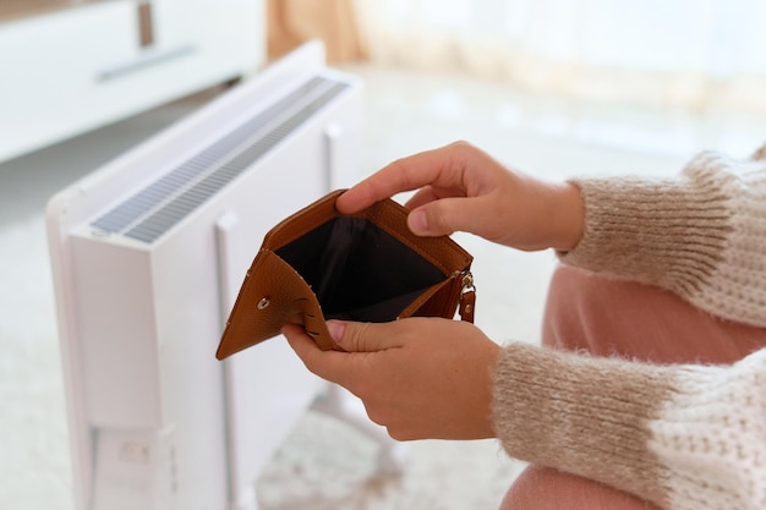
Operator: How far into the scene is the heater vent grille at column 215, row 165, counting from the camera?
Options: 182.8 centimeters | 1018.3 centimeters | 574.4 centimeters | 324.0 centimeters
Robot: 182.8 centimeters
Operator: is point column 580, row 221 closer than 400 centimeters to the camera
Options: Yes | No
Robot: Yes
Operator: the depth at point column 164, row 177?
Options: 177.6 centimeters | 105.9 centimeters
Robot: 177.6 centimeters
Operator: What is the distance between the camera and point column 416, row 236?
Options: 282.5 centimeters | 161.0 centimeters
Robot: 161.0 centimeters
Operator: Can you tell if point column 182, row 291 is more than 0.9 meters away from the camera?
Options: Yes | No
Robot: Yes
